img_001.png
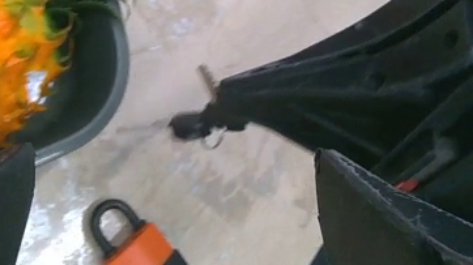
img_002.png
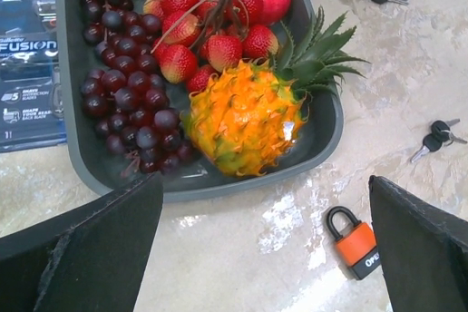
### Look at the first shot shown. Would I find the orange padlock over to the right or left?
left

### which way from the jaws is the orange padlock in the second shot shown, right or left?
right

